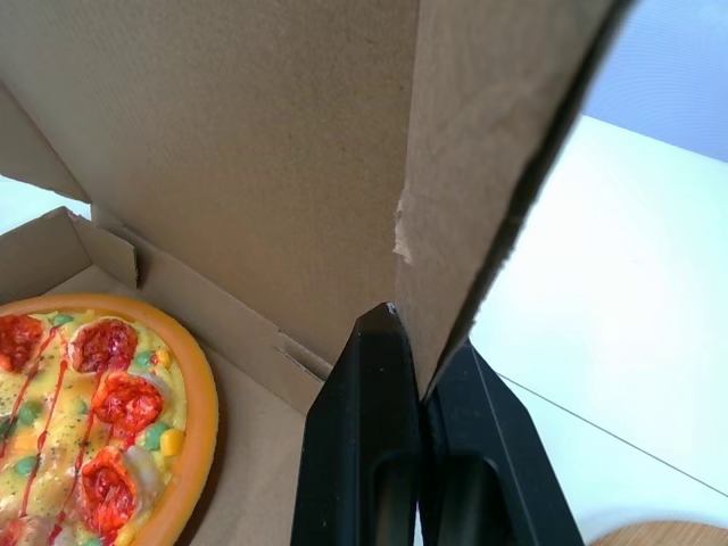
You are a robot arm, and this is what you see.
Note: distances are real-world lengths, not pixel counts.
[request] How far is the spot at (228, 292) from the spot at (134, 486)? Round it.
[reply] 9 cm.
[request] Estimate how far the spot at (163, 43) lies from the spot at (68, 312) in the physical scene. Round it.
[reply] 19 cm.
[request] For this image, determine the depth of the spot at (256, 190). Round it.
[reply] 13 cm.
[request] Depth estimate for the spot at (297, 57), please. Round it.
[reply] 8 cm.
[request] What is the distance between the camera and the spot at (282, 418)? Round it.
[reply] 23 cm.
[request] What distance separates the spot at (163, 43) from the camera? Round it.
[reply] 11 cm.
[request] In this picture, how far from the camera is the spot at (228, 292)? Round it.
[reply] 21 cm.
